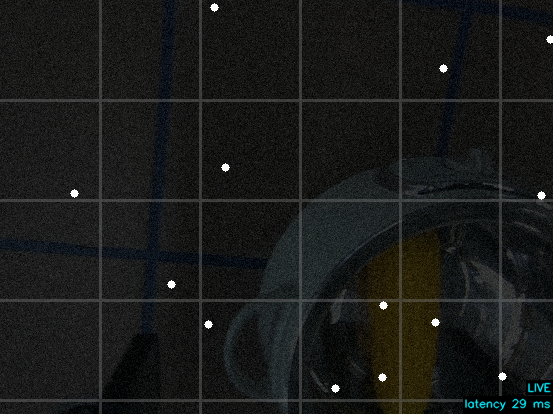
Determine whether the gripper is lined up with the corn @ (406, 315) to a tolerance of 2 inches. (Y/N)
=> N
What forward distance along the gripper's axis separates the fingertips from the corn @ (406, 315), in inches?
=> about 6 inches
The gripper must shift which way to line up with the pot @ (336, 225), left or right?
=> right
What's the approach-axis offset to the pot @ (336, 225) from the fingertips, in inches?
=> about 5 inches
